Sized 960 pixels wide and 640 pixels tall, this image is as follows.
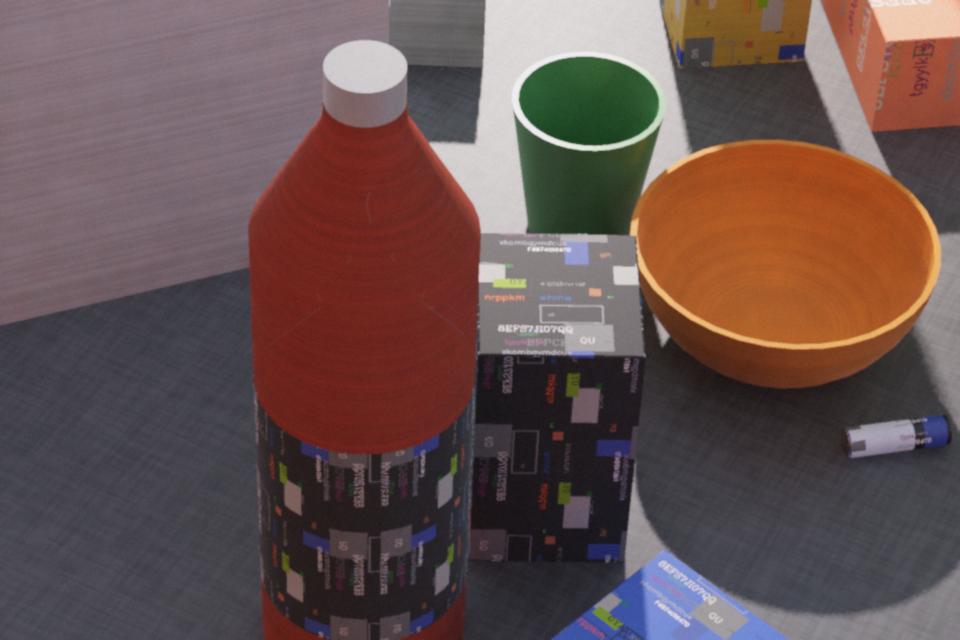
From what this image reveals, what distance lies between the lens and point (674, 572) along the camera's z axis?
44.45 inches

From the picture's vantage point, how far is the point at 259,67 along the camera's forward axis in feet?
4.149

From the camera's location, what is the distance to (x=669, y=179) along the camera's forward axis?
4.328 ft

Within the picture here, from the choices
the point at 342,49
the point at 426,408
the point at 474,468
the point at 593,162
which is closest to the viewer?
the point at 342,49

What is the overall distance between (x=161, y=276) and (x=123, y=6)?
16.8 centimetres

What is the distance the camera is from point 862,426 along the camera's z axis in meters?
1.264

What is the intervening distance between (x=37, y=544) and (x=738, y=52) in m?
0.489

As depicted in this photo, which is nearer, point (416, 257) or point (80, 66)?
point (416, 257)

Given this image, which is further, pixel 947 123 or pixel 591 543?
pixel 947 123

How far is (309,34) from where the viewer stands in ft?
4.141

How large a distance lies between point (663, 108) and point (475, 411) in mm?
241

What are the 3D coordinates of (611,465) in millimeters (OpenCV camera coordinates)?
(57, 63, 1171)

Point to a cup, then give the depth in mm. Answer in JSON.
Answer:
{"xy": [585, 117], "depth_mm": 1368}

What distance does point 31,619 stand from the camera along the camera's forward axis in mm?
1183

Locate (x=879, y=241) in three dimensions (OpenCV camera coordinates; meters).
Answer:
(0.196, -0.038, 1.330)

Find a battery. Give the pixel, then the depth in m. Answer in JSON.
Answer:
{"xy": [896, 436], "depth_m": 1.262}

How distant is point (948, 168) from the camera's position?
4.658ft

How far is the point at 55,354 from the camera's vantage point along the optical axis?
1.300 metres

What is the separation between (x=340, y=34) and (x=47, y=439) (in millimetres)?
233
